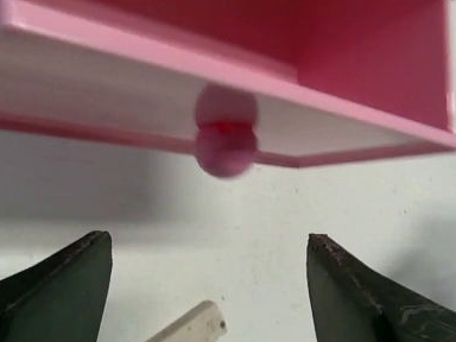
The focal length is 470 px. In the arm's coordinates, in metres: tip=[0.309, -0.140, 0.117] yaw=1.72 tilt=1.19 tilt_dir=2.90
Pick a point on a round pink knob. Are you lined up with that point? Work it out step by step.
Round pink knob: at (226, 144)
Spot straight below the gripper: (66, 247)
Error right in the image: about -0.011 m (measured in the arm's xy plane; from this camera angle, the point appears right of the landing spot)
Error up in the image: about 0.027 m
Image right, in the arm's axes = (cos(yaw), sin(yaw)) = (cos(1.72), sin(1.72)) = (-0.149, 0.989)
Image up, in the arm's axes = (-sin(yaw), cos(yaw)) = (-0.989, -0.149)
Move = error right * image right + error up * image up = -0.011 * (-0.149, 0.989) + 0.027 * (-0.989, -0.149) = (-0.025, -0.015) m
Goal = tip + move = (0.309, -0.140) + (-0.025, -0.015) = (0.284, -0.155) m
Distance to move = sqrt((-0.025)^2 + (-0.015)^2) = 0.029 m
Lined up (within 0.02 m)? 0.029 >= 0.02, so no
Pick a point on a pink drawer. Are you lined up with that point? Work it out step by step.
Pink drawer: at (152, 25)
Spot straight below the gripper: (66, 247)
Error right in the image: about -0.006 m (measured in the arm's xy plane; from this camera angle, the point appears right of the landing spot)
Error up in the image: about 0.082 m
Image right, in the arm's axes = (cos(yaw), sin(yaw)) = (cos(1.72), sin(1.72)) = (-0.149, 0.989)
Image up, in the arm's axes = (-sin(yaw), cos(yaw)) = (-0.989, -0.149)
Move = error right * image right + error up * image up = -0.006 * (-0.149, 0.989) + 0.082 * (-0.989, -0.149) = (-0.080, -0.018) m
Goal = tip + move = (0.309, -0.140) + (-0.080, -0.018) = (0.229, -0.158) m
Distance to move = sqrt((-0.080)^2 + (-0.018)^2) = 0.082 m
Lined up (within 0.02 m)? 0.082 >= 0.02, so no
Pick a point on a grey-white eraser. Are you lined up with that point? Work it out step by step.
Grey-white eraser: at (183, 340)
Spot straight below the gripper: (66, 247)
Error right in the image: about 0.066 m
Error up in the image: about -0.048 m
Image right, in the arm's axes = (cos(yaw), sin(yaw)) = (cos(1.72), sin(1.72)) = (-0.149, 0.989)
Image up, in the arm's axes = (-sin(yaw), cos(yaw)) = (-0.989, -0.149)
Move = error right * image right + error up * image up = 0.066 * (-0.149, 0.989) + (-0.048) * (-0.989, -0.149) = (0.038, 0.072) m
Goal = tip + move = (0.309, -0.140) + (0.038, 0.072) = (0.347, -0.068) m
Distance to move = sqrt(0.038^2 + 0.072^2) = 0.081 m
Lined up (within 0.02 m)? 0.081 >= 0.02, so no
